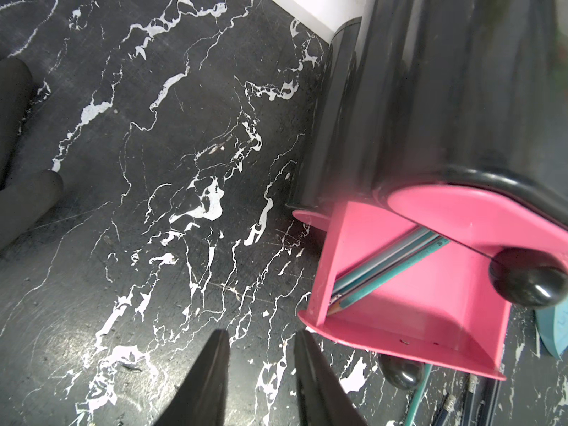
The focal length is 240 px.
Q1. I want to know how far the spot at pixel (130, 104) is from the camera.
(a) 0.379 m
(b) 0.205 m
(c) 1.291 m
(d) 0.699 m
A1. (b)

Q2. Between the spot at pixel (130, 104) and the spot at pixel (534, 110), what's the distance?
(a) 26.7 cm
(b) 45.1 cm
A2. (a)

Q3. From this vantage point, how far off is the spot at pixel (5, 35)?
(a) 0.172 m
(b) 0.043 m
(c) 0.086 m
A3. (a)

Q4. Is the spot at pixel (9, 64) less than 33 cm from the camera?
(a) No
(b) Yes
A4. (b)

